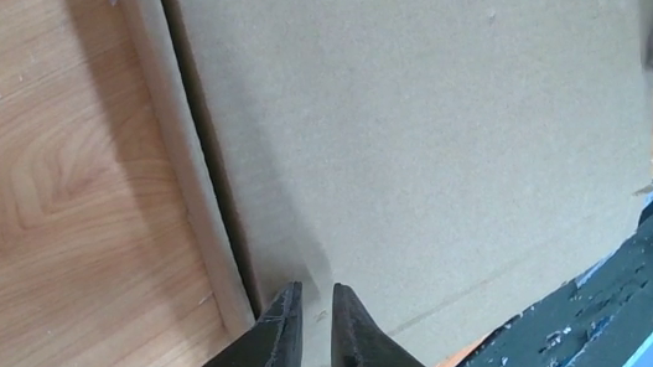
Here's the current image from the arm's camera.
From the wrist camera, does the cardboard at (410, 66) show up left or right of the gripper?
Right
How far should the end effector advance along its axis to be level with the cardboard at (410, 66)? [inches] A rough figure will do.
2 inches
